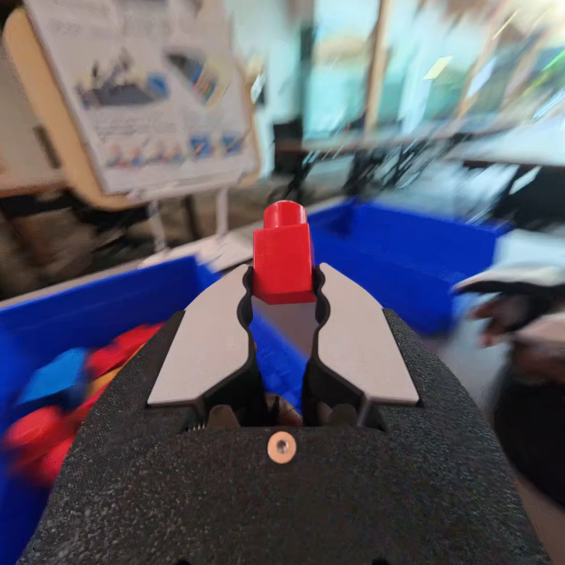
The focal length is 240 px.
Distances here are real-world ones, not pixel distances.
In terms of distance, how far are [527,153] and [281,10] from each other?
526.8 centimetres

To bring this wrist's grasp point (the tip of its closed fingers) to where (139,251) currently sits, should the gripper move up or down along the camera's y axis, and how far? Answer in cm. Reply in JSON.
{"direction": "up", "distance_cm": 28.4}

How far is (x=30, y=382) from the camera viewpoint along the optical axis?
9.36 inches

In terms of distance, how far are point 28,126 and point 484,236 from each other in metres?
6.805

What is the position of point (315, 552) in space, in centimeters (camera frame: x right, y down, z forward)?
(0.5, 4.3, 3.7)

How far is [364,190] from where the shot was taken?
3.775 meters

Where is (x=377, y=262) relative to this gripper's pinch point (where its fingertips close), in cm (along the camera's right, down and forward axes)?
(13.0, -1.9, 18.0)

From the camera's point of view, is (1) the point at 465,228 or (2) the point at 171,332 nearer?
(2) the point at 171,332

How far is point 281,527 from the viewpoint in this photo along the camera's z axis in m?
0.040

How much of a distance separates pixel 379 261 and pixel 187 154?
0.372 metres

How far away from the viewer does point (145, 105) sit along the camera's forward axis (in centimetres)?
37.0

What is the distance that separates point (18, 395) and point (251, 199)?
376.0cm

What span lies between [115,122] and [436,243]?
57.0cm

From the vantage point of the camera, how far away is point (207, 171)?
44.6cm

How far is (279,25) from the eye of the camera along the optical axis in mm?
4356

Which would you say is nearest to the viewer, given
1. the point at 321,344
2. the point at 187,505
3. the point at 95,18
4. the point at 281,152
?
the point at 187,505

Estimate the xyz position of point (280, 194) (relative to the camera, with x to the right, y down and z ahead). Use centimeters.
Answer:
(-3.1, -141.7, 379.9)

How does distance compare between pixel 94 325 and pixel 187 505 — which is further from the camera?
pixel 94 325

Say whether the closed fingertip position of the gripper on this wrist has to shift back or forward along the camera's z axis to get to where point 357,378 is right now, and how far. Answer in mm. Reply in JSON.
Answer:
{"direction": "back", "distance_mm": 77}

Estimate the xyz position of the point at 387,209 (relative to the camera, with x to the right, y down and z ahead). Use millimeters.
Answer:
(218, -152, 493)

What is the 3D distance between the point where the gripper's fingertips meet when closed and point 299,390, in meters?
0.101

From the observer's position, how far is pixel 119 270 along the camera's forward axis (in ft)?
1.674

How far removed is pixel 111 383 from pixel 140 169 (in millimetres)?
420

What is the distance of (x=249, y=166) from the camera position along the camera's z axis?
502mm

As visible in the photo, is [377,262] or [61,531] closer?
[61,531]

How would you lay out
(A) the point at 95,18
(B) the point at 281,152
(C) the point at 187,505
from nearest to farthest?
(C) the point at 187,505, (A) the point at 95,18, (B) the point at 281,152

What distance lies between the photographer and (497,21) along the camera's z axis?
4231 mm
